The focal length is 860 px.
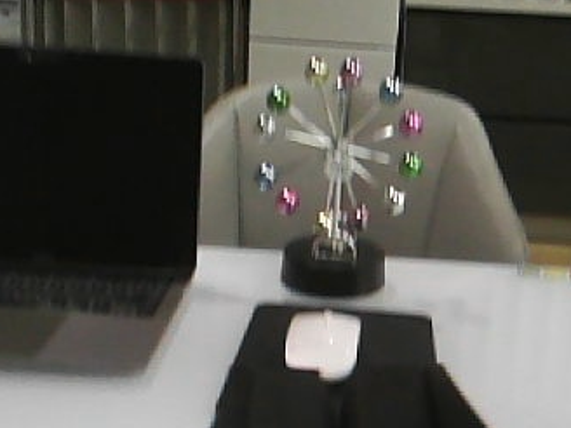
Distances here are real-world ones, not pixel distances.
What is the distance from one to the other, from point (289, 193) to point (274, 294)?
0.105 meters

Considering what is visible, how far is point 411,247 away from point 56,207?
1.430 ft

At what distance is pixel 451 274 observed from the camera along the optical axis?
905 millimetres

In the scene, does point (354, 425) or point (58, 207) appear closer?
point (354, 425)

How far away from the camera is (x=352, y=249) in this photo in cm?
84.2

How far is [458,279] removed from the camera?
88.9cm

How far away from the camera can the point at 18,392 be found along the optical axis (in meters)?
0.637

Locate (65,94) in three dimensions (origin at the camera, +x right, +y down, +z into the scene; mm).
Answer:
(-214, -116, 845)

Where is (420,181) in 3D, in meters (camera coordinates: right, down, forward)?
(0.167, -0.040, 1.053)

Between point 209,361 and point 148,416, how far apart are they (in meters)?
0.096

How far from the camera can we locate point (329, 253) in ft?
2.765

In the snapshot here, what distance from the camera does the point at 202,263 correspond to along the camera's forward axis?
0.908 metres

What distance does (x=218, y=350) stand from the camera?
713mm

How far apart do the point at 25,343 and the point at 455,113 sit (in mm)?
614

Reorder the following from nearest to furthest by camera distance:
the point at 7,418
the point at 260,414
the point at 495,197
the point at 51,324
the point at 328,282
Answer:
1. the point at 260,414
2. the point at 7,418
3. the point at 51,324
4. the point at 328,282
5. the point at 495,197

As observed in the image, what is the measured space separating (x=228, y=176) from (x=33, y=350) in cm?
43.8

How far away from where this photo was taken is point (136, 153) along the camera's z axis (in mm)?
848

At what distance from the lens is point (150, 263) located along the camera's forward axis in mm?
861

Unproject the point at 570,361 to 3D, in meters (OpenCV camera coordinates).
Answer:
(0.239, 0.124, 0.715)

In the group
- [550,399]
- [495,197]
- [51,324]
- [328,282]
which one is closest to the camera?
[550,399]

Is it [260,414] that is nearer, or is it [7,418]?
[260,414]

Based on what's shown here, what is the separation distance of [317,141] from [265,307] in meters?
0.172

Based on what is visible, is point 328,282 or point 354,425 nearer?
point 354,425
